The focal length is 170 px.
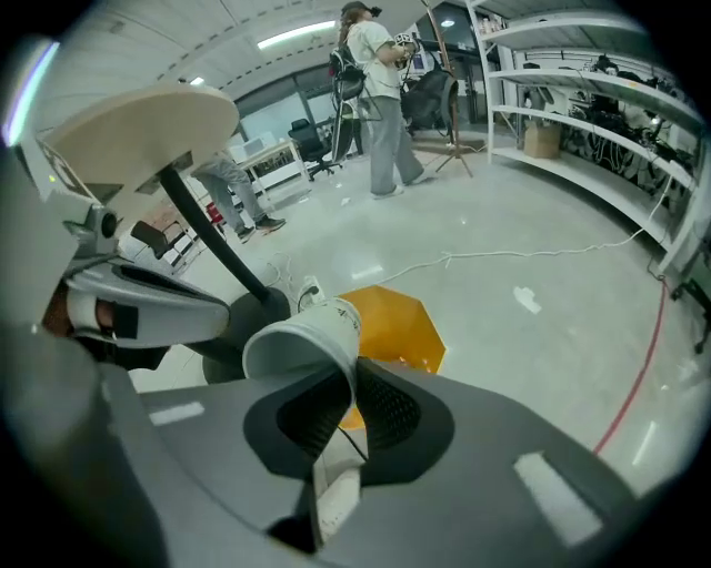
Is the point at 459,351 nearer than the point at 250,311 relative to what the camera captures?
Yes

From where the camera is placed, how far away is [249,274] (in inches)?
28.86

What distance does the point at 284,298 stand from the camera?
30.46 inches

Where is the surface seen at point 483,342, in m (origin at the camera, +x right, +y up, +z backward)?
(0.375, -0.191, -0.412)

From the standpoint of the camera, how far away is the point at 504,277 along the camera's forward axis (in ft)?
1.72

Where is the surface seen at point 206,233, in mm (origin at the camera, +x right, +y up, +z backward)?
(-596, 175, -523)

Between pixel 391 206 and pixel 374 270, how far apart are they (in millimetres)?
640

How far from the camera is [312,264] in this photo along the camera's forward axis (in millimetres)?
913

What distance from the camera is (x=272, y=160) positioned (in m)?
3.54

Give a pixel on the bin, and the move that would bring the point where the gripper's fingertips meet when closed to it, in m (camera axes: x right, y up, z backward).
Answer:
(402, 323), offset (0.102, -0.041, -0.229)

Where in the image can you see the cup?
(302, 337)

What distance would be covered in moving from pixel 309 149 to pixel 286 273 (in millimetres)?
2734

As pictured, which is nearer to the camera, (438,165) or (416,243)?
(416,243)

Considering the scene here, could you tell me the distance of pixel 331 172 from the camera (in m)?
2.69

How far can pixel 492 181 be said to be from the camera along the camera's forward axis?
109.5 cm

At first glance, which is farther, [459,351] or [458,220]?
[458,220]

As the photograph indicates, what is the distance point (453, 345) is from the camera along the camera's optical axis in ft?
1.44

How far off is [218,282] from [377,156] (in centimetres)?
160.9

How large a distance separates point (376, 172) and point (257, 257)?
115.5 centimetres
